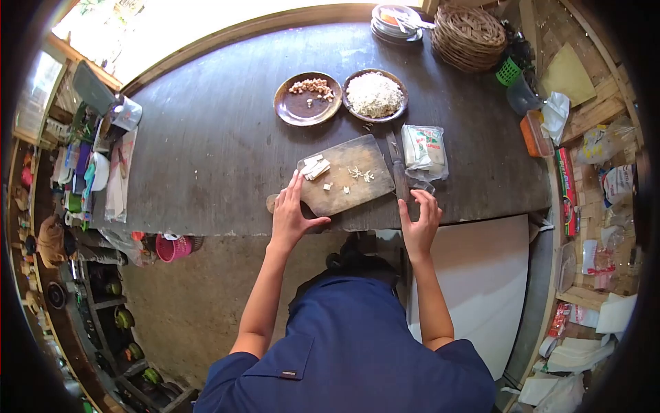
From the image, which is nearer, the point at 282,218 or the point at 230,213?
the point at 282,218

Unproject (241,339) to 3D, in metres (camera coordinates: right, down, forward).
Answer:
(-0.180, 0.294, 0.344)

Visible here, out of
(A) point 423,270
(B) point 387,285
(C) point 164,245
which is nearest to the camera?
(A) point 423,270

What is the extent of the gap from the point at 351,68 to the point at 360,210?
445mm

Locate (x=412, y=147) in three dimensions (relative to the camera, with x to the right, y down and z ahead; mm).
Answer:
(215, -130, 493)

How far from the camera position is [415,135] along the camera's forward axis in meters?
0.481

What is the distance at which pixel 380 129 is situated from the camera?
0.543m

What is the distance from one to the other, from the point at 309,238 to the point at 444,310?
3.847 feet

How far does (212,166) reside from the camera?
1.914 ft

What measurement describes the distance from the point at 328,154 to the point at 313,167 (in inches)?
2.04

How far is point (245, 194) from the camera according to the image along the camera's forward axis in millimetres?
557

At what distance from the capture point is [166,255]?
1.368m

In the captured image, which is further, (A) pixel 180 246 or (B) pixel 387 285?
(A) pixel 180 246

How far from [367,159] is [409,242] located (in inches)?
8.95

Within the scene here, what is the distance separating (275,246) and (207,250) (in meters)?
1.458

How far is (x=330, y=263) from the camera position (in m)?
1.431

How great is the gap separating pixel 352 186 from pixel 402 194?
4.98 inches

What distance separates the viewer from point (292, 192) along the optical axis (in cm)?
48.9

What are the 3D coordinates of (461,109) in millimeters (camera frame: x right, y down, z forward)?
(420, -280, 525)

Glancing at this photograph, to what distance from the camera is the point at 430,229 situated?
0.418 m

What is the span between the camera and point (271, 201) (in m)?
0.533

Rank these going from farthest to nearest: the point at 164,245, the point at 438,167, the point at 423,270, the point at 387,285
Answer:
1. the point at 164,245
2. the point at 387,285
3. the point at 438,167
4. the point at 423,270
